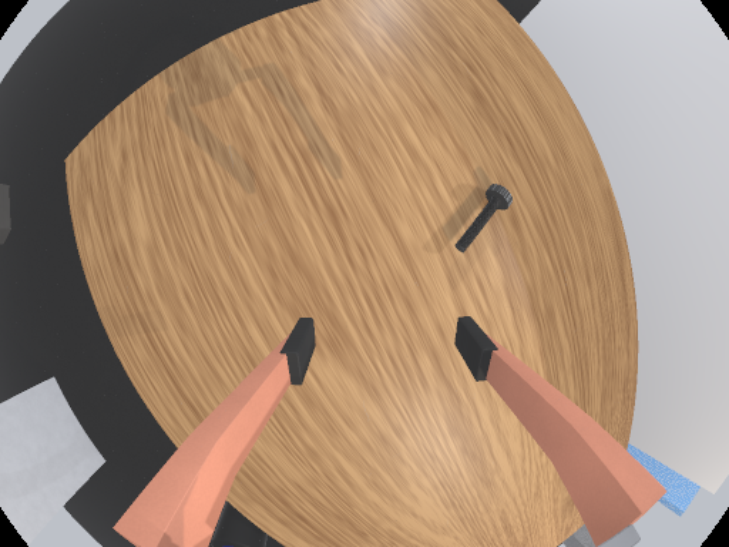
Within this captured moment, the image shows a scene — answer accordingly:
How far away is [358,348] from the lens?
0.25 m

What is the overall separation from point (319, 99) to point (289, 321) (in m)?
0.22

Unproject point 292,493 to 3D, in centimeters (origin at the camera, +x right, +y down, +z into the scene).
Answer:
(-9.1, 27.8, 25.2)

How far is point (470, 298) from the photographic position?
0.26 metres

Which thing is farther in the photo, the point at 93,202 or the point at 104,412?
the point at 104,412

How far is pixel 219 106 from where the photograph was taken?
21.9cm

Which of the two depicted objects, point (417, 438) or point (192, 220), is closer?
point (192, 220)

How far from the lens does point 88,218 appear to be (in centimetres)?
20.3

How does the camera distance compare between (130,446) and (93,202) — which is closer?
(93,202)

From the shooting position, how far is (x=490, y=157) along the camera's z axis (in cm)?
25.8

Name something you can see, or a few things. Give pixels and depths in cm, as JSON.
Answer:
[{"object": "bolt", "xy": [496, 200], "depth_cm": 24.1}]

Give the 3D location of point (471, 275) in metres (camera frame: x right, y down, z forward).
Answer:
(0.110, 0.002, 0.262)

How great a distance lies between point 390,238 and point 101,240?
0.34 metres

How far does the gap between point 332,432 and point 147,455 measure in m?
1.58

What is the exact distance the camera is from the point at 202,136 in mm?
220

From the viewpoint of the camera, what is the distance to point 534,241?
10.64 inches

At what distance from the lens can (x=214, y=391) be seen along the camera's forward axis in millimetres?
235

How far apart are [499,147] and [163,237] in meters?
0.38
